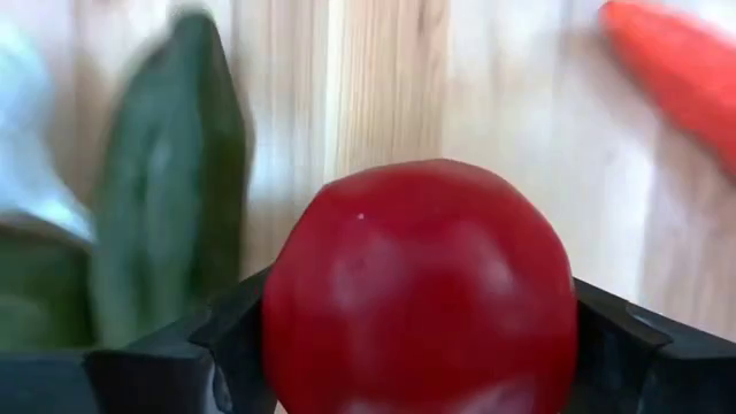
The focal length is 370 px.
<question>Am I, at my fingertips, closer than 2 centimetres to the red tomato @ 420,288? (Y/N)</question>
<answer>N.</answer>
